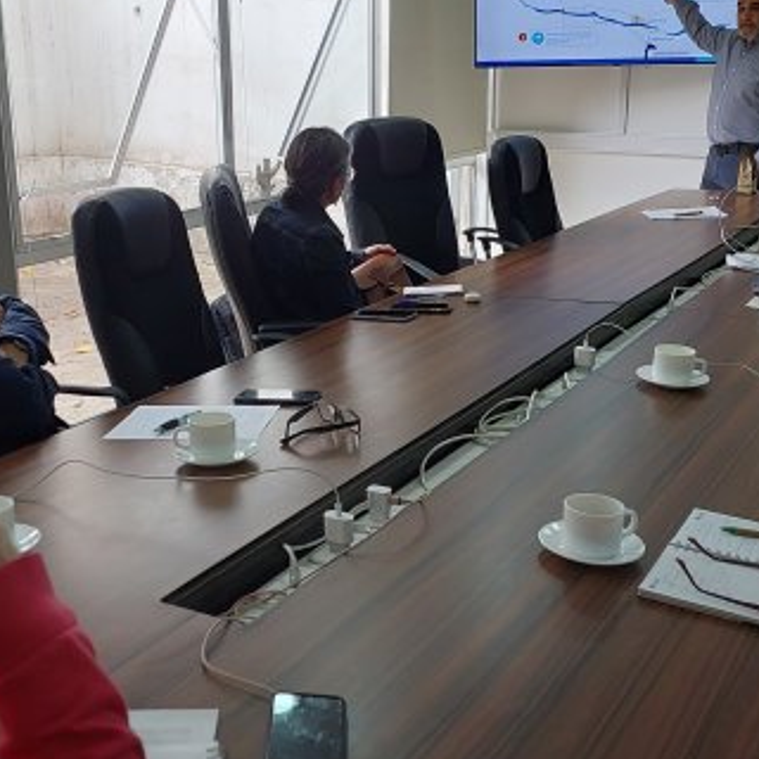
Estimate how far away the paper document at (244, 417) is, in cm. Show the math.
Edge pixels: (117, 423), (268, 425)
Real size ≈ 30.0 cm
Apparent size = √((268 - 117)² + (425 - 423)²) = 151 px
Focal length ≈ 1060 px
Depth = focal length · real size / apparent size = 1060 · 30.0 / 151 = 210.6 cm
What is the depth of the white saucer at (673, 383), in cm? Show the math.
Edge pixels: (636, 375), (709, 382)
Real size ≈ 16.0 cm
Apparent size = √((709 - 636)² + (382 - 375)²) = 73 px
Depth = focal length · real size / apparent size = 1060 · 16.0 / 73 = 232.3 cm
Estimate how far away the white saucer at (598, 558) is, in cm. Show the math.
Edge pixels: (536, 536), (645, 554)
Real size ≈ 15.9 cm
Apparent size = √((645 - 536)² + (554 - 536)²) = 110 px
Depth = focal length · real size / apparent size = 1060 · 15.9 / 110 = 153.2 cm
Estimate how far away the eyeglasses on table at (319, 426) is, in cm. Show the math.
Edge pixels: (281, 434), (361, 422)
Real size ≈ 15.7 cm
Apparent size = √((361 - 281)² + (434 - 422)²) = 81 px
Depth = focal length · real size / apparent size = 1060 · 15.7 / 81 = 205.5 cm
